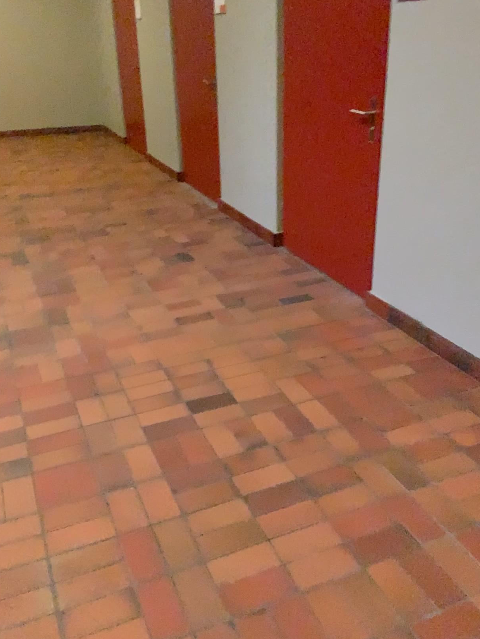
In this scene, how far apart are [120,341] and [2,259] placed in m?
1.61

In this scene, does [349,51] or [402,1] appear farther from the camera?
[349,51]

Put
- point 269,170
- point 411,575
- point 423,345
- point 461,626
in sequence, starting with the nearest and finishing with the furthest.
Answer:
point 461,626 → point 411,575 → point 423,345 → point 269,170

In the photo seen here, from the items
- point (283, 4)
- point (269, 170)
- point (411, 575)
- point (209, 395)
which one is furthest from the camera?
point (269, 170)

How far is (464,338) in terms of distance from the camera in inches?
107

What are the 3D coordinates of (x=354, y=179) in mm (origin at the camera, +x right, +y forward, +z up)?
(617, 3345, 754)

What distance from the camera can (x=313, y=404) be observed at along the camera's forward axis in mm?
2544

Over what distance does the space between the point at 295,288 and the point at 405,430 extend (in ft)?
4.73

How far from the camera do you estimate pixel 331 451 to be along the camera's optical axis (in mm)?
2261

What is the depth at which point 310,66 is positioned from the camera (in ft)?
11.7

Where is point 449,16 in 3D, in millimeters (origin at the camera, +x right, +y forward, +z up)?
(829, 2434, 1199)

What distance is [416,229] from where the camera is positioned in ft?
9.50

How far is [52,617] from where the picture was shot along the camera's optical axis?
1661mm

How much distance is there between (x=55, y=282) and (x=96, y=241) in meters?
0.79

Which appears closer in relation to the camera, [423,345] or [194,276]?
[423,345]

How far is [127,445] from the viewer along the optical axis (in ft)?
7.61

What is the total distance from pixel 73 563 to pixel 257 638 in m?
0.57

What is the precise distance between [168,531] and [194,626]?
342 millimetres

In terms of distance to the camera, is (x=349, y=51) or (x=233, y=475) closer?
(x=233, y=475)

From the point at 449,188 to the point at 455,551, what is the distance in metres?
1.49

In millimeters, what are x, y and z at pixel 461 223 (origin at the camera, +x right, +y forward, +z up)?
(924, 2596, 400)

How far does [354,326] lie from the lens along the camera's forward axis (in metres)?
3.16

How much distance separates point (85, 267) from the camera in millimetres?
4035
